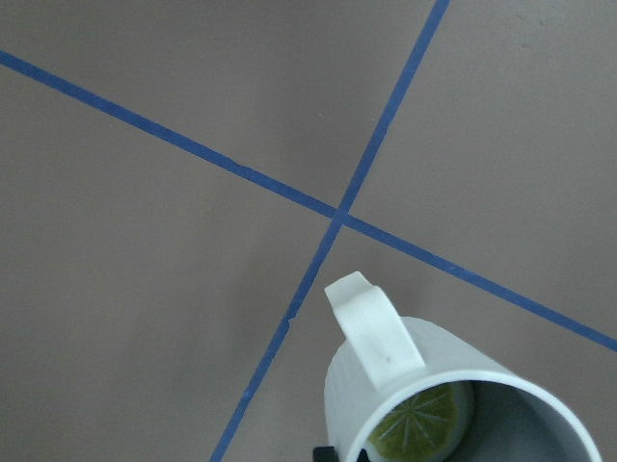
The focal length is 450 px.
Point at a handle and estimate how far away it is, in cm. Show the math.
Position in the image: (384, 348)
Opposite edges: (348, 340), (397, 313)
Size in the image = √((397 - 348)² + (340 - 313)²) = 56 px
Real size ≈ 2.1 cm
Distance from the camera = focal length · real size / size in the image = 450 · 2.1 / 56 = 16.9 cm
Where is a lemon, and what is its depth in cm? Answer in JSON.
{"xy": [425, 427], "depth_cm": 23.4}
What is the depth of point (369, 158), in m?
0.37
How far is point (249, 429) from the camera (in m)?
0.42
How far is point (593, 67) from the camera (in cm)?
35.8
